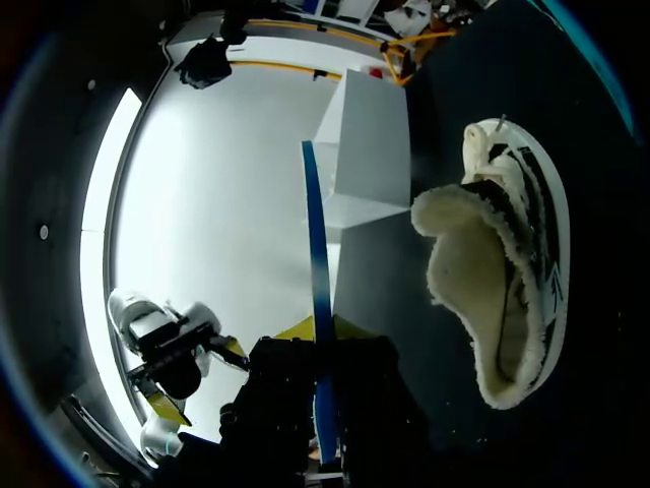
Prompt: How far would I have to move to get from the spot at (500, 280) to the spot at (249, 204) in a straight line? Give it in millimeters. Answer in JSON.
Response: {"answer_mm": 1537}

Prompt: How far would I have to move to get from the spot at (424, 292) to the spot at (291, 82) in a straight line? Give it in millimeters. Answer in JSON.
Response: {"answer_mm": 1977}

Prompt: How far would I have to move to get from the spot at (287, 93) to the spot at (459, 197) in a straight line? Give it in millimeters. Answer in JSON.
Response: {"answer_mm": 1940}

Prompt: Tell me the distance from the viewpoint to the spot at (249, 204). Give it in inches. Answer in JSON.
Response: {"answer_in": 58.0}

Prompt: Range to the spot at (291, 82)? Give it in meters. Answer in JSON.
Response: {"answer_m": 1.521}

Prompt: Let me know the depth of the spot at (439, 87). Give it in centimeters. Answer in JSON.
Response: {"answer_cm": 26.2}

